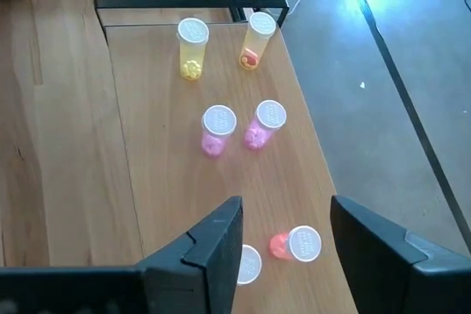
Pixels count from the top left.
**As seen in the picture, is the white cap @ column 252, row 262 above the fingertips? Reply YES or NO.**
NO

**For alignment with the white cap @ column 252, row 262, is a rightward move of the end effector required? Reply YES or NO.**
NO

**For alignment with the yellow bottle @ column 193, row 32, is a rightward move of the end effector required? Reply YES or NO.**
NO

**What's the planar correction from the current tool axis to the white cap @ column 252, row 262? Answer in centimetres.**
left: 1.9, then down: 8.3

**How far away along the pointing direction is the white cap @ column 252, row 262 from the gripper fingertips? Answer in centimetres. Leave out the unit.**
6.5

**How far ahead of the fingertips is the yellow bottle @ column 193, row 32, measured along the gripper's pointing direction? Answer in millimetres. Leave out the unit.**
170

